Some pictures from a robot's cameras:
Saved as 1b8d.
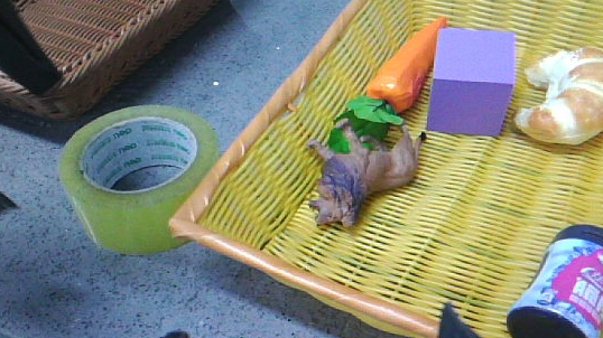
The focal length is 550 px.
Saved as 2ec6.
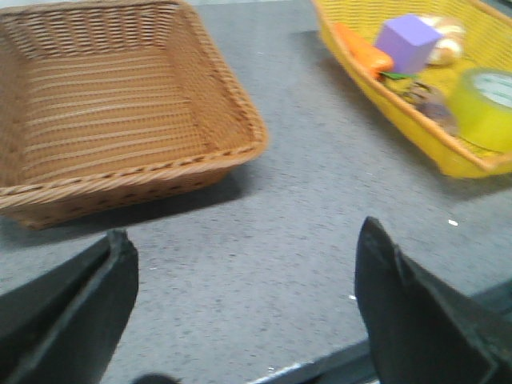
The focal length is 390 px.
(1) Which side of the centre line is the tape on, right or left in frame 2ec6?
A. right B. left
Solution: A.
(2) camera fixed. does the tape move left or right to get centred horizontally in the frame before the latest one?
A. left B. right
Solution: B.
